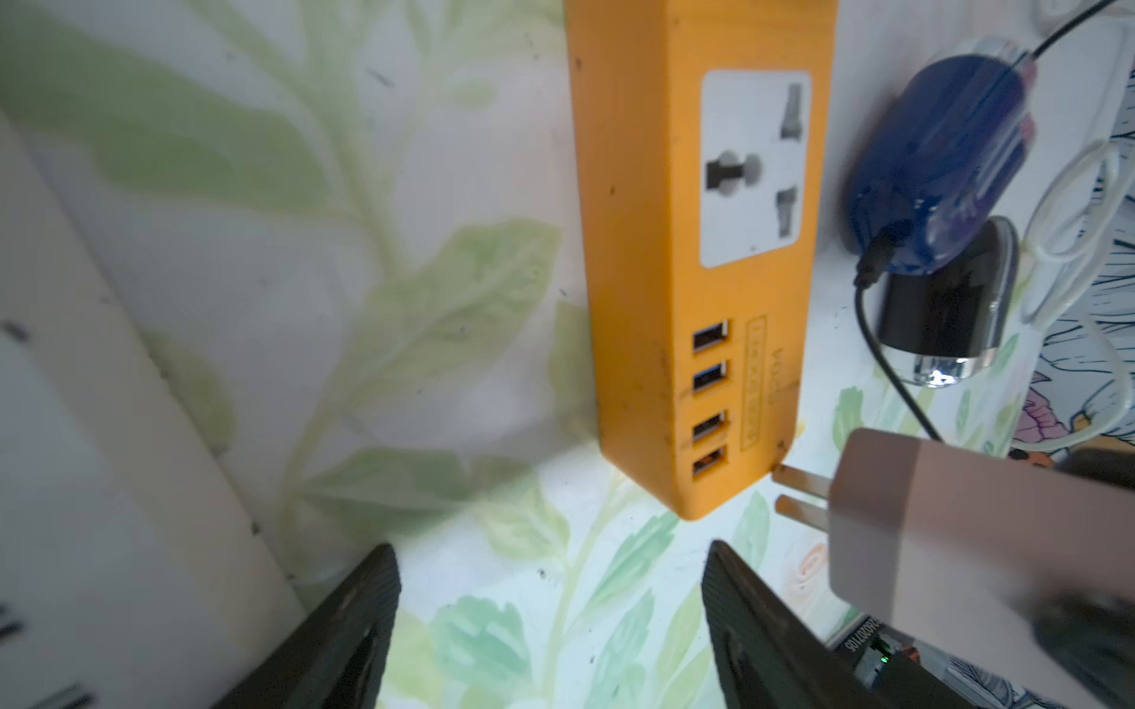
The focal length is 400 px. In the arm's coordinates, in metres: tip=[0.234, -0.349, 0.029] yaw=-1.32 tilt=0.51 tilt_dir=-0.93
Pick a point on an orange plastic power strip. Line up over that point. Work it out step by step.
Orange plastic power strip: pixel (699, 80)
Where the gripper would land: (521, 513)
Error right in the image ≈ 0.026 m
Error up in the image ≈ 0.098 m
Image right, in the arm's axes = (cos(yaw), sin(yaw)) = (cos(-1.32), sin(-1.32)) = (0.248, -0.969)
Image up, in the arm's axes = (-sin(yaw), cos(yaw)) = (0.969, 0.248)
Move = error right * image right + error up * image up = 0.026 * (0.248, -0.969) + 0.098 * (0.969, 0.248) = (0.101, -0.001) m
Target = tip + move = (0.234, -0.349) + (0.101, -0.001) = (0.335, -0.350) m
Length of the move = sqrt(0.101^2 + (-0.001)^2) = 0.101 m
Already lined up (within 0.02 m)? 0.101 >= 0.02, so no
